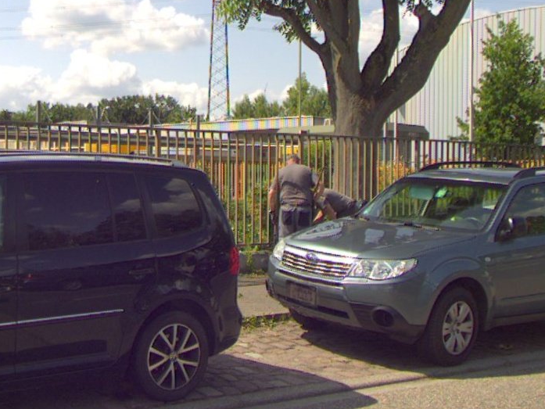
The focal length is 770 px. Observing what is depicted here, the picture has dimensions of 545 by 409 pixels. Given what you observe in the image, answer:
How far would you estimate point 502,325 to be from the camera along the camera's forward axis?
27.9ft

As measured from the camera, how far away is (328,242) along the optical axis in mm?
7094

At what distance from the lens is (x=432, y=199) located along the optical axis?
9288mm

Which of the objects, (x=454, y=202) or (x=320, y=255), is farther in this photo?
(x=454, y=202)

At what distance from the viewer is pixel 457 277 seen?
7.28 m

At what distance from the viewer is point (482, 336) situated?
26.1ft

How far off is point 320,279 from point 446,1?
25.2 feet

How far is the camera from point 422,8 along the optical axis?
13491 millimetres

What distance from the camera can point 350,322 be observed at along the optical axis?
809 cm

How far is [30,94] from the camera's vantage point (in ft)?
75.5

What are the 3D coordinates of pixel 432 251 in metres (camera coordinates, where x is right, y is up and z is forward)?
(1.29, -0.37, 7.03)

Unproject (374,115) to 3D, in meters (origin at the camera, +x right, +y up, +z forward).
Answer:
(1.65, 1.49, 13.95)

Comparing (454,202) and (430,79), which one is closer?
(454,202)

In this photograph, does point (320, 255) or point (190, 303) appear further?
point (320, 255)

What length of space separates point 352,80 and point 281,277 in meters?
7.34

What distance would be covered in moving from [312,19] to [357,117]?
296cm

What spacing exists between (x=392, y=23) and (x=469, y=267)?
7908 millimetres

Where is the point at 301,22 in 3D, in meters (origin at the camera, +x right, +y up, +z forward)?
(0.51, 3.41, 15.38)

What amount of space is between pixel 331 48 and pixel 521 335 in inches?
282

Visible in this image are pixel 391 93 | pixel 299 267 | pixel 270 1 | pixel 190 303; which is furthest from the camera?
pixel 270 1

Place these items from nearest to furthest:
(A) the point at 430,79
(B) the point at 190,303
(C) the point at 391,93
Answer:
(B) the point at 190,303 < (C) the point at 391,93 < (A) the point at 430,79

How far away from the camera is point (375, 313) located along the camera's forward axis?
684 cm

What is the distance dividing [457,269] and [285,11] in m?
8.43
